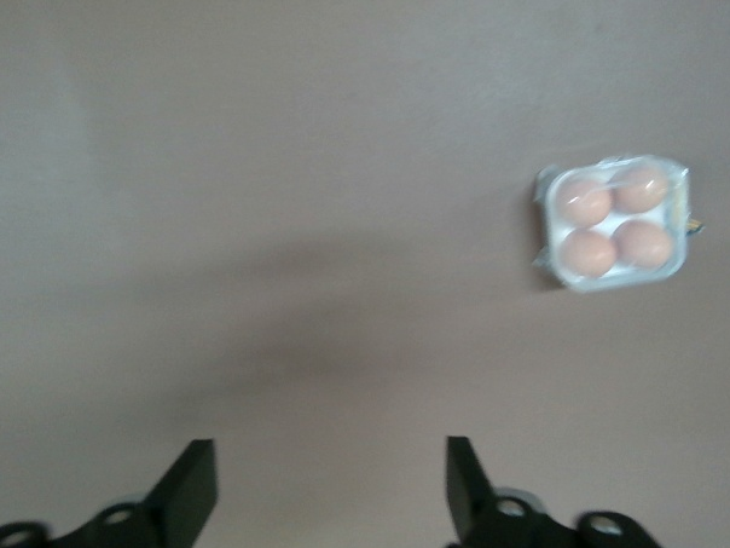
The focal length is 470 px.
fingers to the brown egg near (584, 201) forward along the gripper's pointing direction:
219 mm.
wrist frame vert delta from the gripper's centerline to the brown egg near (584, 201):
Up by 103 mm.
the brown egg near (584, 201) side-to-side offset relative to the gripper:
Right by 188 mm.
